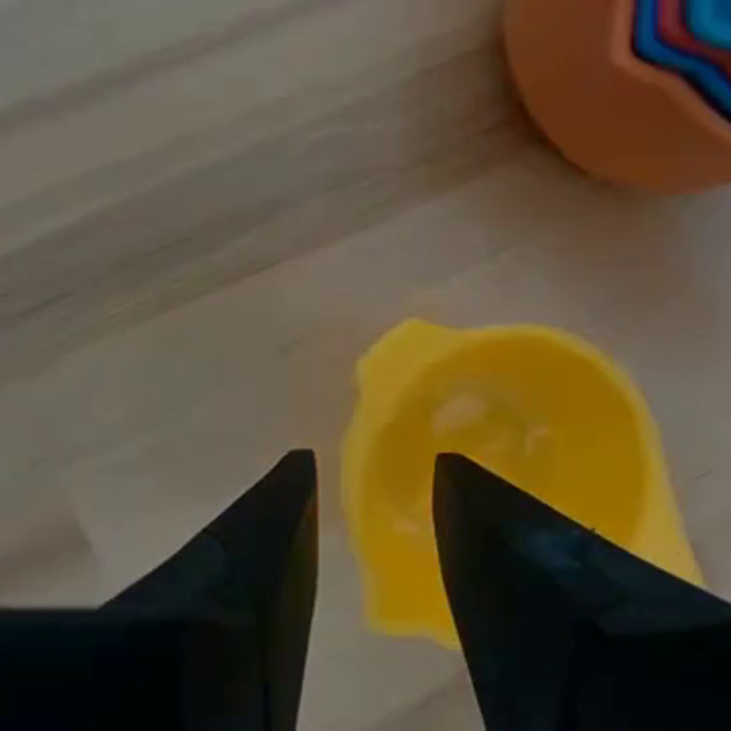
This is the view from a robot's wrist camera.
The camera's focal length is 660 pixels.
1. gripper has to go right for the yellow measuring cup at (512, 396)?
Yes
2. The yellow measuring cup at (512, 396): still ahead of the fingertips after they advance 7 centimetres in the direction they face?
No
